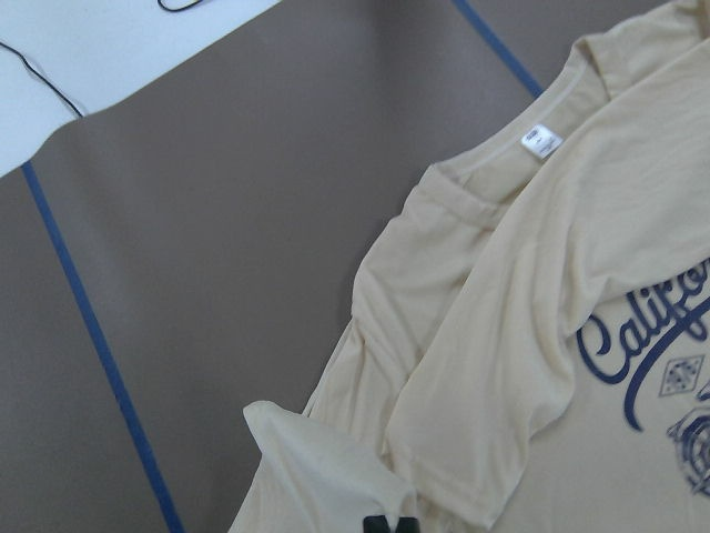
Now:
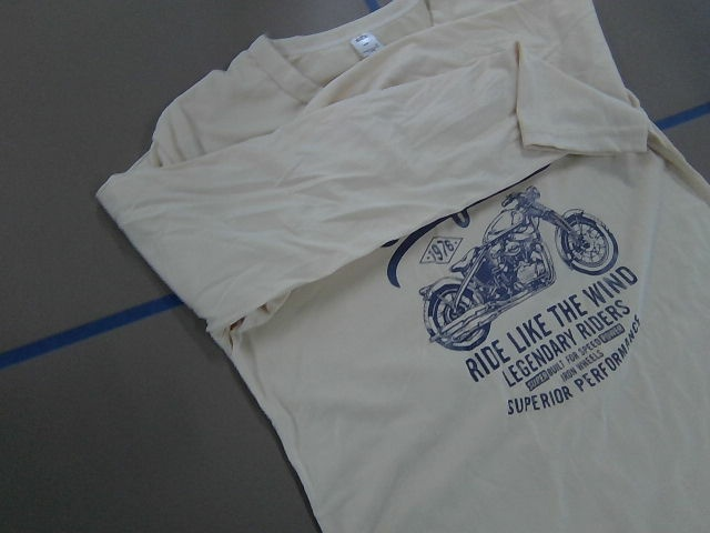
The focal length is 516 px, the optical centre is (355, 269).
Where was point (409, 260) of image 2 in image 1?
[647, 395]
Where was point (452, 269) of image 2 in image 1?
[699, 397]
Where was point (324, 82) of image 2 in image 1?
[505, 200]
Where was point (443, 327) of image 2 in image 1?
[704, 472]
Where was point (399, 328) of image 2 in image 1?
[654, 479]
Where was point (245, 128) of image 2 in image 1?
[434, 272]
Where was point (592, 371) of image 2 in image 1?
out of view
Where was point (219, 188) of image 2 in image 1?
[423, 345]
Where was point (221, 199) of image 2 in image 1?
[428, 357]
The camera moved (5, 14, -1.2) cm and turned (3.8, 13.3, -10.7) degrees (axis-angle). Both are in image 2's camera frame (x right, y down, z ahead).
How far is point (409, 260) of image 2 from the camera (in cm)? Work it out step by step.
Same point in image 1: (647, 395)
Lens distortion: small
With the camera's turn undone = (647, 395) rotated by (-3.8, -13.3, 10.7) degrees = (481, 457)
Shift in y = 457 - 260 = 197 px
Pixels from centre = 457 - 269 = 188 px
Depth = (focal length × move down - pixels from centre × move ahead) / shift = (516 × 14 - 188 × (-1.2)) / 197 = (7224 - (-225.6)) / 197 = 7449.6 / 197 = 37.8 cm
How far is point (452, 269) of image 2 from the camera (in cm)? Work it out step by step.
Same point in image 1: (699, 397)
Lens distortion: small
With the camera's turn undone = (699, 397) rotated by (-3.8, -13.3, 10.7) degrees = (524, 464)
Shift in y = 464 - 269 = 195 px
Pixels from centre = 464 - 269 = 195 px
Depth = (focal length × move down - pixels from centre × move ahead) / shift = (516 × 14 - 195 × (-1.2)) / 195 = (7224 - (-234)) / 195 = 7458 / 195 = 38.2 cm
